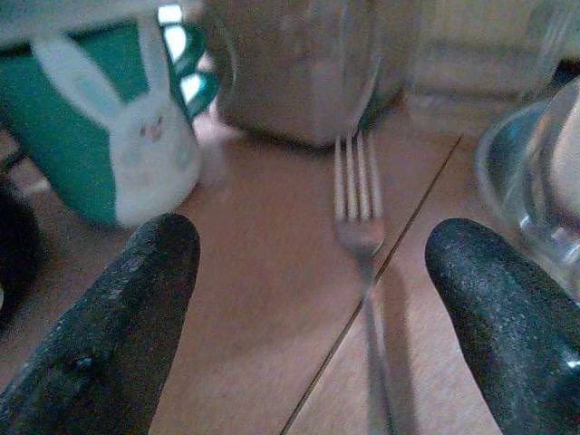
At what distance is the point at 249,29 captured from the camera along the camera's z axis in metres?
0.180

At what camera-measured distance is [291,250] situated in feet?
0.595

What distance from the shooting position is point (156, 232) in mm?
86

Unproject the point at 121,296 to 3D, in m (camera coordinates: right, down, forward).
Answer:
(-0.031, 0.014, 0.065)

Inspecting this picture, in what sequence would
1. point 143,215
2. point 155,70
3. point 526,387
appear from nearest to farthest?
point 526,387
point 155,70
point 143,215

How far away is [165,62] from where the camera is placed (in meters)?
0.157

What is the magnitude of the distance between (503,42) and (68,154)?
0.764ft

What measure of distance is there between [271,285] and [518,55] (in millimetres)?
193

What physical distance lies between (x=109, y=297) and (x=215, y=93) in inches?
6.73

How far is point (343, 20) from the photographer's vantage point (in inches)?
6.60

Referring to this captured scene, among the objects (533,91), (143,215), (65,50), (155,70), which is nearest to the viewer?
(65,50)

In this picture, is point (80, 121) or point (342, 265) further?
point (342, 265)

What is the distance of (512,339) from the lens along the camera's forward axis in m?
0.064

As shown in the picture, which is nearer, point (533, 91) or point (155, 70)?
point (155, 70)

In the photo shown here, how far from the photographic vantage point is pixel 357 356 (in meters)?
0.137

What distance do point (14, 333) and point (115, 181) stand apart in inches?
3.19

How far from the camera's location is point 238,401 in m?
0.133

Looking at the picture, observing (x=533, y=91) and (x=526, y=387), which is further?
(x=533, y=91)

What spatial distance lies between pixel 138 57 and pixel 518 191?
16.5 cm

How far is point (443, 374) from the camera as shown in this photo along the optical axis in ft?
0.417

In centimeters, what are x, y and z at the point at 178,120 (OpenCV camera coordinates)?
(-5.5, -4.7, 17.6)

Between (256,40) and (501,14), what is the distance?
13.7 centimetres

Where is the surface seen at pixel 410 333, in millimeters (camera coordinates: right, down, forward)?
(46, 45, 140)
